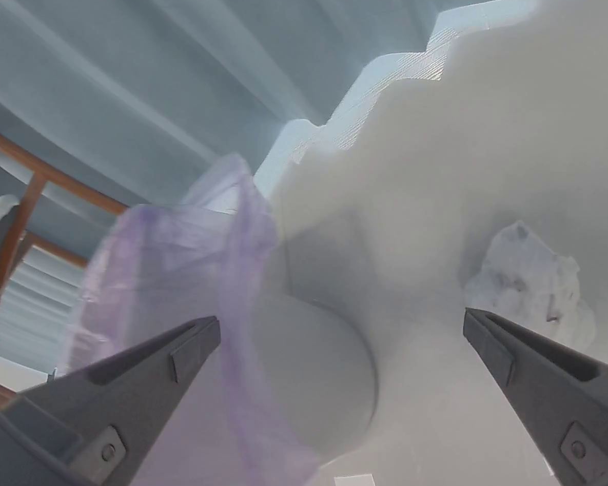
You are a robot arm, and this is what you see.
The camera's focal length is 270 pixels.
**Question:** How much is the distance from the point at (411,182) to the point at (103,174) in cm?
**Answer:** 57 centimetres

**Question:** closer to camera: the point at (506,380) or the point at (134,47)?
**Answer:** the point at (506,380)

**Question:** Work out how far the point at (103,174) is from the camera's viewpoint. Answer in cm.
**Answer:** 46 centimetres

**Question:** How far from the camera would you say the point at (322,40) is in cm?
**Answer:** 36 centimetres

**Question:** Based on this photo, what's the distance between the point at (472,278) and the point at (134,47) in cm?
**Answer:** 56 centimetres

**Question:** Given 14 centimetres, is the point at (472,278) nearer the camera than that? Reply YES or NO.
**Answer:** NO

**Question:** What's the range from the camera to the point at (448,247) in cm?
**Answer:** 26 centimetres

